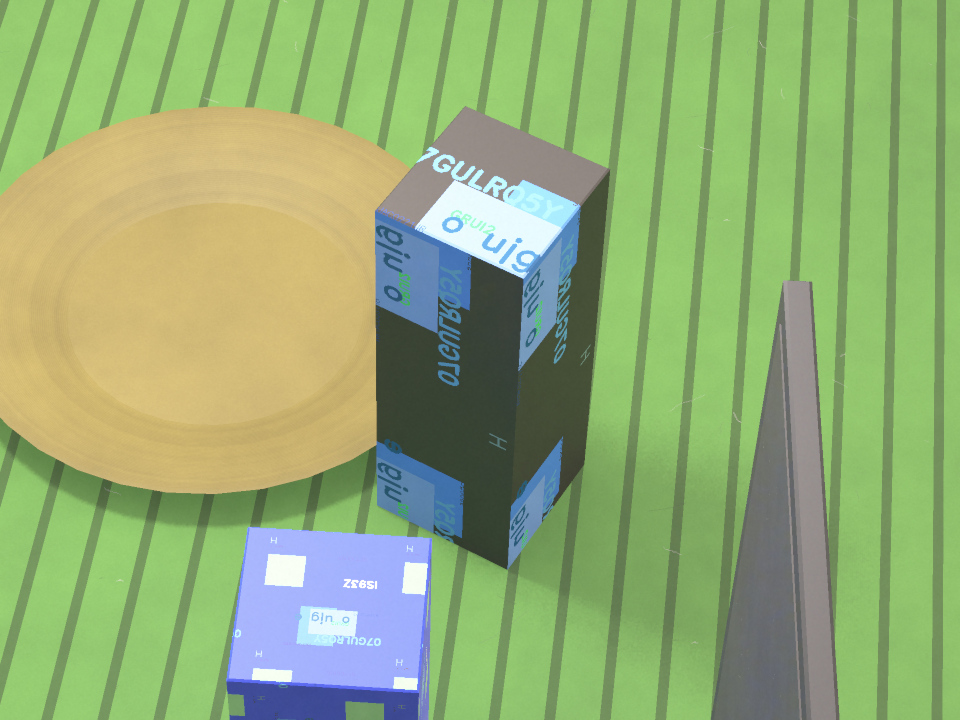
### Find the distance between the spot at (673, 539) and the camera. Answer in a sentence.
It's 1.25 metres away.

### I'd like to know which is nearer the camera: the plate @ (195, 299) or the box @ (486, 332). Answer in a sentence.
The box is closest.

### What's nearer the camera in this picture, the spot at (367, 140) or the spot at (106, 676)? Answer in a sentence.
I'd say the spot at (106, 676).

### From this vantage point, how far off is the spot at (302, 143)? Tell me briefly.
1.38 metres, roughly.

